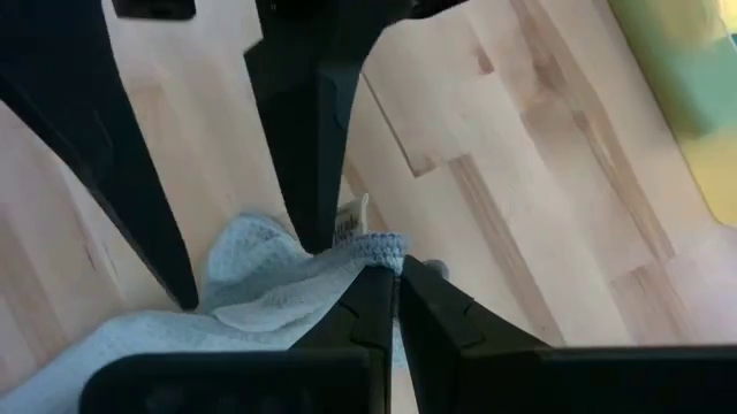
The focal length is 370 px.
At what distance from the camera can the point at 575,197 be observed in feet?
0.88

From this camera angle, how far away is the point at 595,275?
0.872 feet

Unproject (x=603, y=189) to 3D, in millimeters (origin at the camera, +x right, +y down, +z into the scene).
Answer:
(171, -13, 268)

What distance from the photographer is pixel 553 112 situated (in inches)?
10.62

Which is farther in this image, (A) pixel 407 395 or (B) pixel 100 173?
(A) pixel 407 395

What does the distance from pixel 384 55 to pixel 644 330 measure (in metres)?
0.27

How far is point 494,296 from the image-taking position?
0.867 ft

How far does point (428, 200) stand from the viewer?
0.27m

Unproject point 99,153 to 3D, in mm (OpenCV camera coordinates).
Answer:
(-53, -11, 74)

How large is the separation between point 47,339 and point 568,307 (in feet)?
1.20

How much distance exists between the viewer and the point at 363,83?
0.27 m

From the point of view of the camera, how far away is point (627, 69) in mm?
271

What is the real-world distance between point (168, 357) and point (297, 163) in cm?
9.0

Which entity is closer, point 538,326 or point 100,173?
point 100,173

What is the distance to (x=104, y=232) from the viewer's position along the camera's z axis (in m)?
0.26

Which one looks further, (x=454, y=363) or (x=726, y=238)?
(x=726, y=238)

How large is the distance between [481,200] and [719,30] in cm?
16.5
